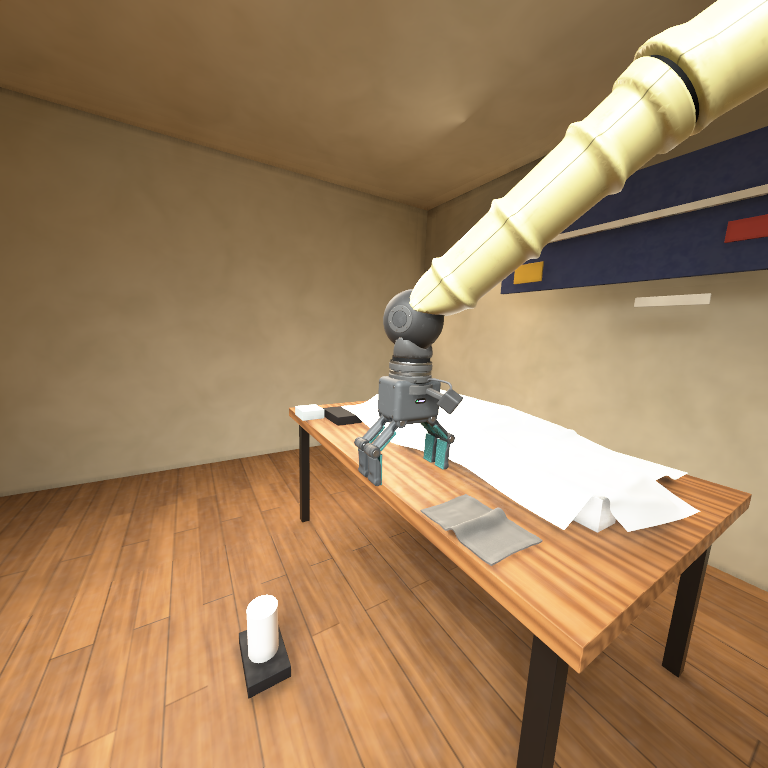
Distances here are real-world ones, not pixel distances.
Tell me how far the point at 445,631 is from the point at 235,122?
3.154 m

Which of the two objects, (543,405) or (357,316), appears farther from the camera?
(357,316)

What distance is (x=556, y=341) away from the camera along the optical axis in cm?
240.8

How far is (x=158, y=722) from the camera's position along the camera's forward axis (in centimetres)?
97.4

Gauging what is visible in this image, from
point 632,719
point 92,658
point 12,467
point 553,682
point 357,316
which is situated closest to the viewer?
point 553,682

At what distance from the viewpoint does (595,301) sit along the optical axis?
216.4cm

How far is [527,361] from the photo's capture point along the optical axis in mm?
2623

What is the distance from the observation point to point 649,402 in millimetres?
1940

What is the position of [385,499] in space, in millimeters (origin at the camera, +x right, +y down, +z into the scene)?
(5, 364, 1007)

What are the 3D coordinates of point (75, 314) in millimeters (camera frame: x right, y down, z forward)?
(-2144, -483, 2219)

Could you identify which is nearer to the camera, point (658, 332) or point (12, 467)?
point (658, 332)

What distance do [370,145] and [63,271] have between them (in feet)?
7.555

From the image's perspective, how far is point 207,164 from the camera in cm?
247.2

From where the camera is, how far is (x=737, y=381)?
162.3cm

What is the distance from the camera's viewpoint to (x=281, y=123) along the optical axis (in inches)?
84.27

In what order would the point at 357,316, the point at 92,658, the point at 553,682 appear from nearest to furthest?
the point at 553,682
the point at 92,658
the point at 357,316

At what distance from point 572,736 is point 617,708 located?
0.689 ft

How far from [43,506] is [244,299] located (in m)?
1.951

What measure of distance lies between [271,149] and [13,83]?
1.427 meters

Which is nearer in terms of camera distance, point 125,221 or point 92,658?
point 92,658

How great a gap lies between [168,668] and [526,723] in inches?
47.03

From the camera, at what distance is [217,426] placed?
280.2cm

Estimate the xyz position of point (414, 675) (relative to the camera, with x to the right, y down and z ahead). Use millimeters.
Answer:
(108, 1035, 1133)
